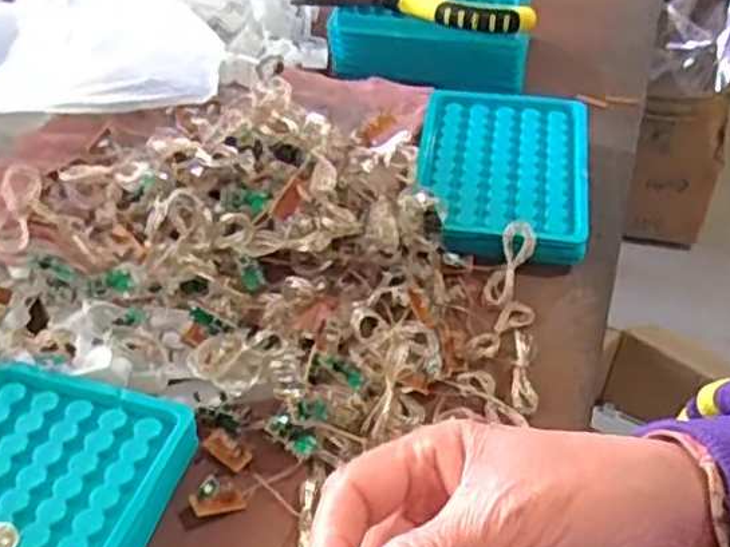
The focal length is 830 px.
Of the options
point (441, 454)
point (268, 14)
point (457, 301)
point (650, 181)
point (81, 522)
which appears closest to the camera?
point (441, 454)

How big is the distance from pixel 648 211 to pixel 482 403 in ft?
4.083

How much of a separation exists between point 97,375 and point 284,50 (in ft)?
1.044

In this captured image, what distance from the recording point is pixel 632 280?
1.439 meters

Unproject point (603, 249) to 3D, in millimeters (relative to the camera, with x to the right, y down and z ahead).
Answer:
(132, -13, 459)

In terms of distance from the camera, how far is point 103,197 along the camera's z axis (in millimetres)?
415

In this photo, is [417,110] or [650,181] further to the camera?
[650,181]

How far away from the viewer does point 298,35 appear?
62.8 cm

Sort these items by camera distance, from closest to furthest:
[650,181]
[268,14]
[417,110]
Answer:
[417,110] < [268,14] < [650,181]

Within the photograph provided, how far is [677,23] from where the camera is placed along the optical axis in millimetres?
1597

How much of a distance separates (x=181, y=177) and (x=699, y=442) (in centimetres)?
26.6

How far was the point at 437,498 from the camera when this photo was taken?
0.263 metres

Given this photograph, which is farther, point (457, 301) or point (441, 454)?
point (457, 301)

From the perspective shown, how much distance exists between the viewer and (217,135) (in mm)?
416

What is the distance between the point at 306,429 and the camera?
1.139 ft

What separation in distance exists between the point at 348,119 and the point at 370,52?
6.4 centimetres

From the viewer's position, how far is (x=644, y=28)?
25.81 inches

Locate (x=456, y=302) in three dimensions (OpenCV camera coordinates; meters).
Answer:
(0.046, 0.015, 0.414)

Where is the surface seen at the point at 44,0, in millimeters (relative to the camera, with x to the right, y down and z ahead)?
(-174, -147, 479)

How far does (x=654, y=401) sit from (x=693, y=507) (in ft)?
3.415

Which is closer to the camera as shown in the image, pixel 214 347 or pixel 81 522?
pixel 81 522

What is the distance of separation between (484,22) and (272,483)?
33.9 centimetres

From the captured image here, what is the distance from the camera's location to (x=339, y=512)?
242 millimetres
